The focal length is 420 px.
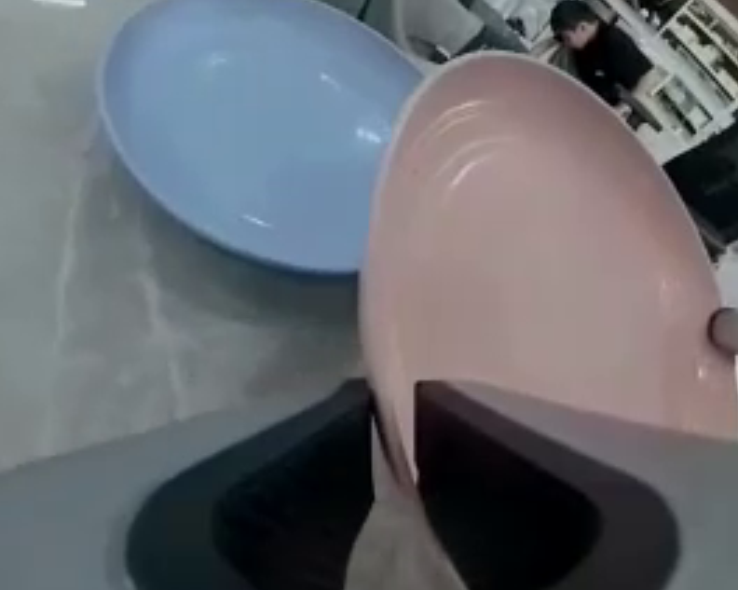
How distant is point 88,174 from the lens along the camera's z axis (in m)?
0.19

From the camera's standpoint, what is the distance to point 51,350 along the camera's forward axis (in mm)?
162

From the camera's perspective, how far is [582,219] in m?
0.18

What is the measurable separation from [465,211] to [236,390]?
0.425 feet

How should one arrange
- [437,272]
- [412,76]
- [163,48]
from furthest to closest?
1. [412,76]
2. [163,48]
3. [437,272]

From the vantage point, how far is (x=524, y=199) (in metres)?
0.17

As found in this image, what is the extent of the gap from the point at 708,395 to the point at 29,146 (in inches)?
14.25

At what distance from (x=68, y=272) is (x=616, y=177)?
0.27 m

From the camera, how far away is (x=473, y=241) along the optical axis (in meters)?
0.15

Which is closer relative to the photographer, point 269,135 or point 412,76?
point 269,135

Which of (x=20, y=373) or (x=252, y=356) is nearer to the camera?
(x=20, y=373)

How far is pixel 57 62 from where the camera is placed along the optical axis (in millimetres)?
202

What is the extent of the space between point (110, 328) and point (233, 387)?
61 mm

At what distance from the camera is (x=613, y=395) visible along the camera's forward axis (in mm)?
167

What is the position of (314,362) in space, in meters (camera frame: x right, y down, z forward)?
(-0.027, 0.034, 0.219)

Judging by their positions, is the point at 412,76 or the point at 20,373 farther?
the point at 412,76

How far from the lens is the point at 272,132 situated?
0.860 feet

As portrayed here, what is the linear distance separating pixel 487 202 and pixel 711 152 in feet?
5.06

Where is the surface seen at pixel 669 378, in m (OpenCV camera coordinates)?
(0.139, 0.047, 0.178)

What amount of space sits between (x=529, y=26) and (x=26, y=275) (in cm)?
421.1

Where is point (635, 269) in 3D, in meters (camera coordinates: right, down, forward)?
(0.133, -0.007, 0.191)

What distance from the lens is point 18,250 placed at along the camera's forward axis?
0.544ft

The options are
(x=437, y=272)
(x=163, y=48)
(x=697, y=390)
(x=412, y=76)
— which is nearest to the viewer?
(x=437, y=272)
